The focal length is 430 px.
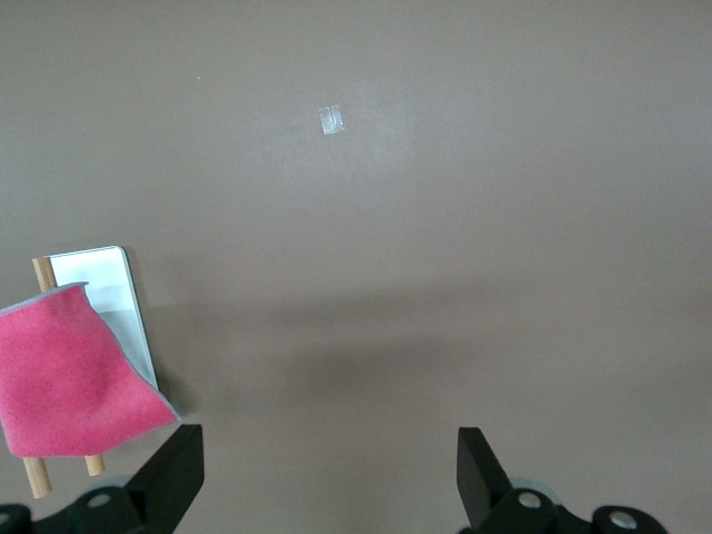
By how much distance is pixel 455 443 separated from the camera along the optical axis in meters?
0.569

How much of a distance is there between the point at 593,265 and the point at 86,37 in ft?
2.176

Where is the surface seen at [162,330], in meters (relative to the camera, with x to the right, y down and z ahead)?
(-0.252, 0.076, 0.551)

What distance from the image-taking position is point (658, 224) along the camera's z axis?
0.521 m

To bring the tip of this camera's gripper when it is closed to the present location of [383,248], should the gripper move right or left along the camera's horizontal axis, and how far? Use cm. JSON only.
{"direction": "right", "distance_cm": 4.0}

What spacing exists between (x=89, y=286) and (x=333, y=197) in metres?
0.327

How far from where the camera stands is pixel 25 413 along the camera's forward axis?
0.427 metres

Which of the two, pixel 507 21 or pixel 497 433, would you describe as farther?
pixel 497 433

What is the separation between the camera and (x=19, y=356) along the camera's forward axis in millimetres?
420

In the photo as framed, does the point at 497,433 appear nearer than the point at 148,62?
No

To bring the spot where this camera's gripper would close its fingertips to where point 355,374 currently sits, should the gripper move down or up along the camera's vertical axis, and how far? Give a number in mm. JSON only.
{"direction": "down", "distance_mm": 70}

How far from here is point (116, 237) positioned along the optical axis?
53.3cm

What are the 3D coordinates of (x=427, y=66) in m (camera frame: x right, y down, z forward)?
(0.079, -0.238, 0.497)

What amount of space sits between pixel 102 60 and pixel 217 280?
0.950 feet

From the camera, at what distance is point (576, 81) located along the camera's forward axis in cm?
49.7

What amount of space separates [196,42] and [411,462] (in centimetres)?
58.6

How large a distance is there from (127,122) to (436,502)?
62.7 centimetres

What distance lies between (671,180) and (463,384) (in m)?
0.353

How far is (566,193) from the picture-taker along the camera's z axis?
51.7 centimetres

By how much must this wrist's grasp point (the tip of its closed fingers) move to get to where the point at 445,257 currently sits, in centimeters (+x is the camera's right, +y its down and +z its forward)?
(11.6, -8.0, 36.7)

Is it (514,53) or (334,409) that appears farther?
(334,409)

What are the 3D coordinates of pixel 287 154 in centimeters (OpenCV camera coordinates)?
(-8.6, -14.1, 51.5)

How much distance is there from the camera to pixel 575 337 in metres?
0.545

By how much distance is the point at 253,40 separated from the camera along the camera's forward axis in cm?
49.5

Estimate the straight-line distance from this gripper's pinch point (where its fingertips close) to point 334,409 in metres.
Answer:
0.418
